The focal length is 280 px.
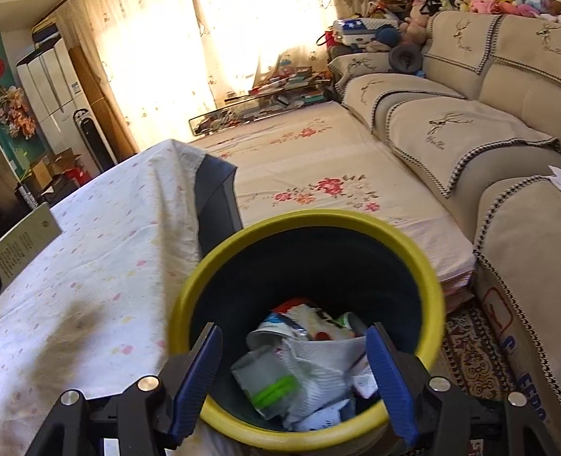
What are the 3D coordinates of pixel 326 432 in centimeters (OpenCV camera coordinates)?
(2.7, 12.0, 13.4)

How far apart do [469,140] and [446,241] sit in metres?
0.341

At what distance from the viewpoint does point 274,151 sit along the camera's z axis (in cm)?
164.7

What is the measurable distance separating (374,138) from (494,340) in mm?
1189

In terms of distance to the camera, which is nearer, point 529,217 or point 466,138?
point 529,217

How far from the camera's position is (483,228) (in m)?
0.607

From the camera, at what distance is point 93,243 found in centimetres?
29.6

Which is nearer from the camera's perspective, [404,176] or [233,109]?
[404,176]

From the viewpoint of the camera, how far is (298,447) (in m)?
0.131

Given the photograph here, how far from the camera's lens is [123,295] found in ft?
0.686

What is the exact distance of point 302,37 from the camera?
2209 millimetres

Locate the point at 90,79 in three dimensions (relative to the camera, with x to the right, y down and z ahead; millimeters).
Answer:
(-1878, -1528, 2059)

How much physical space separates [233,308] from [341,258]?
13.3 centimetres

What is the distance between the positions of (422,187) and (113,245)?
3.568ft

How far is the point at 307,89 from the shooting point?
2245mm

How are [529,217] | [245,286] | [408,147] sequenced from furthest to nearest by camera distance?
[408,147], [529,217], [245,286]

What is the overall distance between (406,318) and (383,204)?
2.773 feet

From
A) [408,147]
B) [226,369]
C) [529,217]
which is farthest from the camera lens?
[408,147]

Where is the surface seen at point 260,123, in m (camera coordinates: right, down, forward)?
(-0.164, -0.846, 2.180)

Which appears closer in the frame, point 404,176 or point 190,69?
point 404,176

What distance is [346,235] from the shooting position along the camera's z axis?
286 mm

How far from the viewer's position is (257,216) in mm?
1159

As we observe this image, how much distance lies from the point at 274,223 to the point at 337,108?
6.603 feet
